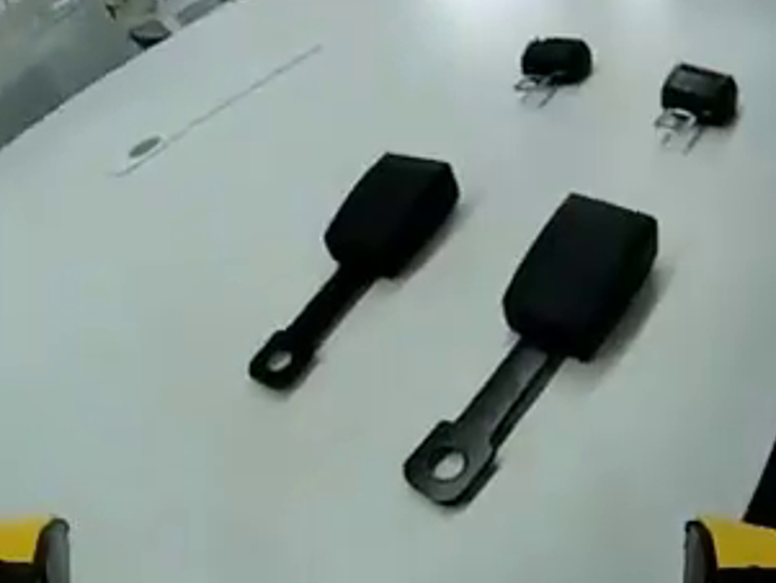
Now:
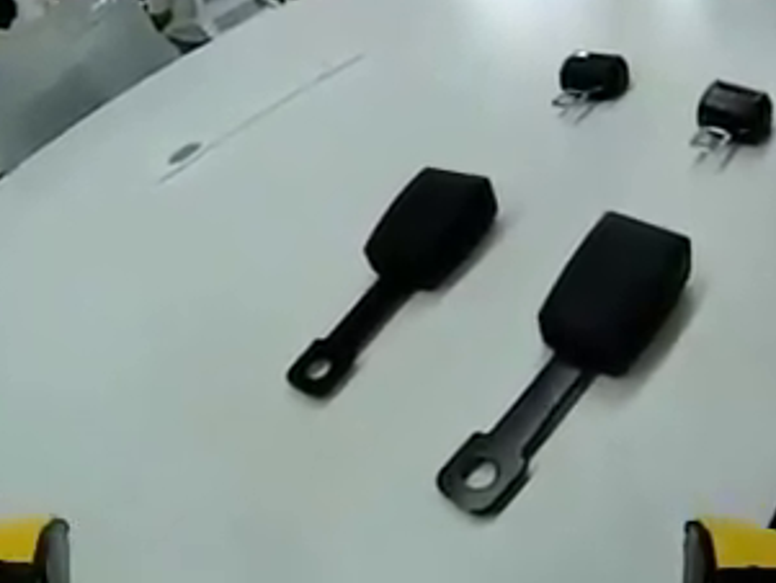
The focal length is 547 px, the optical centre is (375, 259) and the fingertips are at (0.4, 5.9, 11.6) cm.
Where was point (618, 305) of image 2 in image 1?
[584, 288]
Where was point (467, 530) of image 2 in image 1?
[436, 521]
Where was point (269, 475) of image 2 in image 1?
[233, 471]
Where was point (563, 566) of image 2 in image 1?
[535, 556]
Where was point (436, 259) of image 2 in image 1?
[398, 246]
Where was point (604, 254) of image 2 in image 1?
[569, 236]
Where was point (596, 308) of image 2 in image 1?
[562, 291]
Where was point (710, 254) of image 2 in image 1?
[676, 235]
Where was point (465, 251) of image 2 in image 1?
[426, 237]
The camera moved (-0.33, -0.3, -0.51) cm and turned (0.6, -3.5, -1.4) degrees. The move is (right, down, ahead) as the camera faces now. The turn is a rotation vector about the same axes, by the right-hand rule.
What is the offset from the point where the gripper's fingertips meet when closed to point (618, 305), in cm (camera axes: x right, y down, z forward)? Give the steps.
Same point in image 1: (584, 288)
Lens distortion: too large to triangulate
Depth by eye ≈ 21.7 cm
Right of the camera ≈ 10.4 cm
Down from the camera ≈ 2.0 cm
From the fingertips = (right, down, depth) − fingertips = (10.4, 2.0, 21.7) − (0.4, 5.9, 11.6) = (10.0, -3.9, 10.1) cm
Would closing now pinch that exact spot? no
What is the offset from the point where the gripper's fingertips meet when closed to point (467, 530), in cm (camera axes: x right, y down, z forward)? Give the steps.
Same point in image 1: (436, 521)
Lens distortion: too large to triangulate
Depth by eye ≈ 19.1 cm
Right of the camera ≈ 3.6 cm
Down from the camera ≈ 10.5 cm
From the fingertips = (right, down, depth) − fingertips = (3.6, 10.5, 19.1) − (0.4, 5.9, 11.6) = (3.2, 4.6, 7.5) cm
Would closing now pinch that exact spot? no
